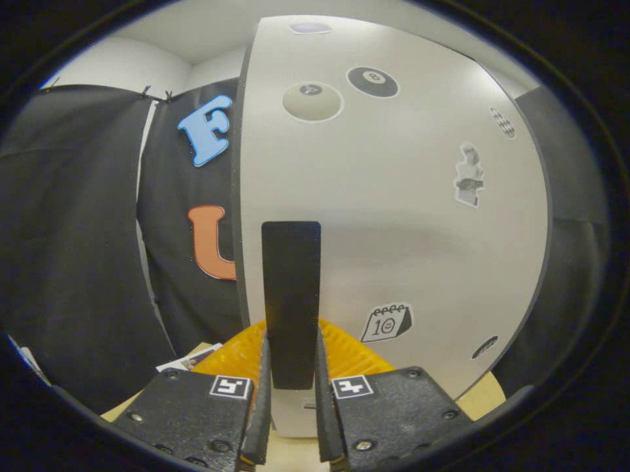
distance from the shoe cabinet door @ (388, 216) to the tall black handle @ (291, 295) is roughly 0.097 meters
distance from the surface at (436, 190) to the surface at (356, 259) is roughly 0.097 meters
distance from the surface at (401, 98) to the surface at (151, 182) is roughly 1.000 meters
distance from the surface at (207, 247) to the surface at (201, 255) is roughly 0.048 meters
